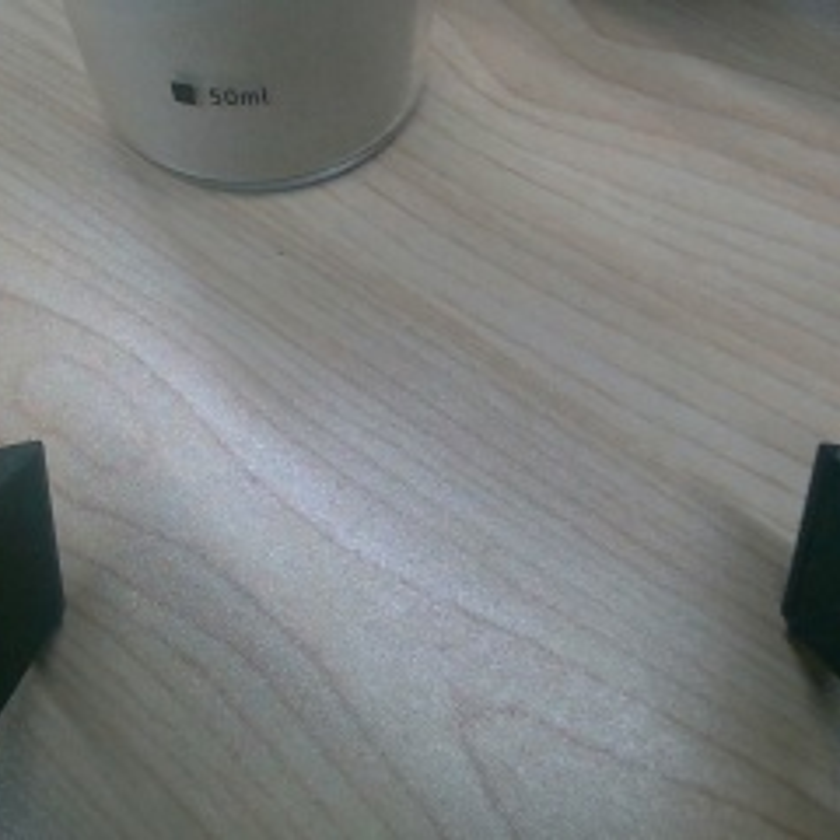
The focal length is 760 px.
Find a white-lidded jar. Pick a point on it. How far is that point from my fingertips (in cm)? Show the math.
Where the fingertips would meet: at (412, 464), depth ~ 11.2 cm
White-lidded jar: at (257, 92), depth ~ 11.1 cm
Forward = object depth - fingertip depth = 11.1 - 11.2 = -0.1 cm
Right of the fingertips ~ -2.3 cm
Down from the fingertips ~ -5.4 cm
Total distance = sqrt(forward**2 + right**2 + down**2) = sqrt((-0.1)**2 + (-2.3)**2 + (-5.4)**2) = 5.9 cm
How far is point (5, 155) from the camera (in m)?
0.13
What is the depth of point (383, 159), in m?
0.13
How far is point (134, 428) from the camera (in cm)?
10.7
